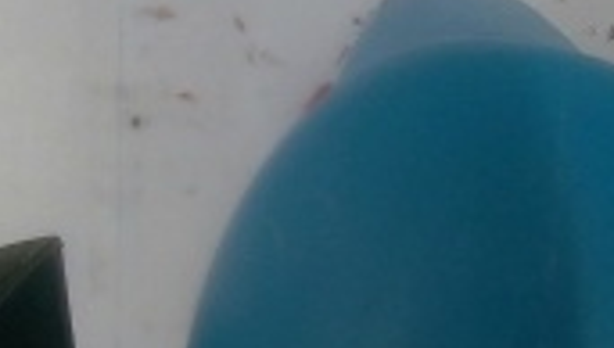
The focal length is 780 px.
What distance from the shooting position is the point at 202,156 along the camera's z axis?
224 millimetres

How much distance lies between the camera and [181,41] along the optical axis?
0.214 m

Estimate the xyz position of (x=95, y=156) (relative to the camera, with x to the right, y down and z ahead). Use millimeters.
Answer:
(-61, -5, 228)

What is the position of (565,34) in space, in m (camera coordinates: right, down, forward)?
(0.069, -0.037, 0.206)

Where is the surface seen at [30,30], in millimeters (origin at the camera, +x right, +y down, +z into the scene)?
(-75, -39, 218)

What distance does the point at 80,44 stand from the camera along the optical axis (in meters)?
0.218

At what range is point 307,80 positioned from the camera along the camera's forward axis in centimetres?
21.4

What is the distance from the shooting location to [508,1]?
188mm

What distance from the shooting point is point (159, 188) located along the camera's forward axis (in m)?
0.229

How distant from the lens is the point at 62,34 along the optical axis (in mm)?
217

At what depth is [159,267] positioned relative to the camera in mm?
237

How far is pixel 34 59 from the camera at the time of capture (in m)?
0.220
